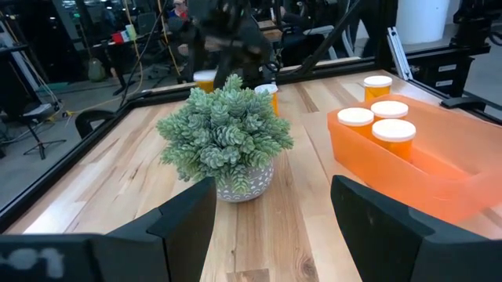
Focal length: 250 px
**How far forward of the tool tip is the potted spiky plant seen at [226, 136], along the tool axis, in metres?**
About 0.146 metres.

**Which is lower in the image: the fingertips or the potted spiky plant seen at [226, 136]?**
In the image, the fingertips appear lower than the potted spiky plant seen at [226, 136].

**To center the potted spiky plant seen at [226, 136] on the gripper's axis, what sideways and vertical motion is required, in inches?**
You'd move 1.5 inches left and 1.0 inches down.

